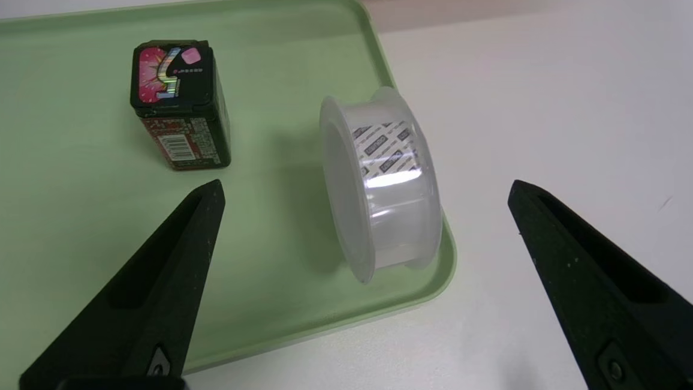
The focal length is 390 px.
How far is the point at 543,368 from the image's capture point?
0.255 metres

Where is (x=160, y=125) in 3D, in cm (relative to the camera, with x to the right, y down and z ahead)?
(-10.1, -3.8, 20.7)

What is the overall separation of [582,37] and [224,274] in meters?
0.392

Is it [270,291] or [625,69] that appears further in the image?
[625,69]

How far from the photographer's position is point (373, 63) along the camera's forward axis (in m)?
0.325

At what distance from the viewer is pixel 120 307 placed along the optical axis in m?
0.074

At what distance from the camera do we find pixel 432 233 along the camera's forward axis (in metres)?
0.193

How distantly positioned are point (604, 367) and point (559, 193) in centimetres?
25.7

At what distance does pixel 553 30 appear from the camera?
37.7 cm

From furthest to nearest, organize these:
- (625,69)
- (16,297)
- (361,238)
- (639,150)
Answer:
1. (625,69)
2. (639,150)
3. (16,297)
4. (361,238)

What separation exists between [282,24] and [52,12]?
0.181 metres

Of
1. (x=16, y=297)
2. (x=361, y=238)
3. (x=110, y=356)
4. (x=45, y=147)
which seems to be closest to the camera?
(x=110, y=356)

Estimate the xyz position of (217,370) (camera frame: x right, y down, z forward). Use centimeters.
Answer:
(-7.7, 10.5, 22.6)

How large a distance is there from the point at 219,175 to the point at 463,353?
0.669 ft

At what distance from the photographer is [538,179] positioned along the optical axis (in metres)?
0.311

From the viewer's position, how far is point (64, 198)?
248mm

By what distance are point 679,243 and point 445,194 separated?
0.193 meters

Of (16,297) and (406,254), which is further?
(16,297)

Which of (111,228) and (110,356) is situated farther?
(111,228)

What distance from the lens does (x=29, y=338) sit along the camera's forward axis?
0.216 m

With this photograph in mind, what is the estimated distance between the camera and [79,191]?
0.251m

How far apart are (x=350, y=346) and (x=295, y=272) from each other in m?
0.059

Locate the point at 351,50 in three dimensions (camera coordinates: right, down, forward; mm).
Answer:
(4, -122, 328)
